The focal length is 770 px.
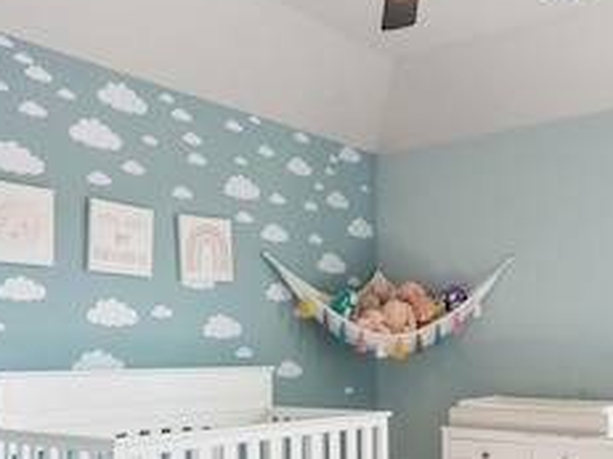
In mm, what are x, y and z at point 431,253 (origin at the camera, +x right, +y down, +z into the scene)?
(679, 136, 4103)

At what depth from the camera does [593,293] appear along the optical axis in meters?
3.45

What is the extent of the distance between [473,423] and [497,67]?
1.64 metres

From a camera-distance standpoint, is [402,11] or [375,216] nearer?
[402,11]

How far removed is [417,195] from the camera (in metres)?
4.21

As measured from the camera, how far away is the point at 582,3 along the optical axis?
3191 millimetres

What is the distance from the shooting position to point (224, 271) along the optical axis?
353 cm

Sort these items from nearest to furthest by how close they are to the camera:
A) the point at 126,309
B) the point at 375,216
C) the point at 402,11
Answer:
the point at 402,11 < the point at 126,309 < the point at 375,216

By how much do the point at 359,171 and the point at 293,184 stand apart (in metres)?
0.54

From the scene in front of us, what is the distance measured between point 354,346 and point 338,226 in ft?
2.33

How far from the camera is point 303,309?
3736 millimetres

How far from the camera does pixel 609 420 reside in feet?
9.61

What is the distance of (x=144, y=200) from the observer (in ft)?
10.8

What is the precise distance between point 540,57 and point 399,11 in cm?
130

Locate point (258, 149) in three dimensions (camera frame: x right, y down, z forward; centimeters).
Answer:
(-20, -35, 380)

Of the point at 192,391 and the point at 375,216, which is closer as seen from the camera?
the point at 192,391

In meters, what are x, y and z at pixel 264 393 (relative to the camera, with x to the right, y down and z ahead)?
(-0.18, 0.76, 3.52)

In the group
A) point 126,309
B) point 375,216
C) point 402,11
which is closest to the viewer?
point 402,11

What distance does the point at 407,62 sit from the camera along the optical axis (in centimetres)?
391

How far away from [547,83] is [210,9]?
1502 millimetres

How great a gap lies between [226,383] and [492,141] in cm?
179

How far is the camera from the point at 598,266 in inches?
136
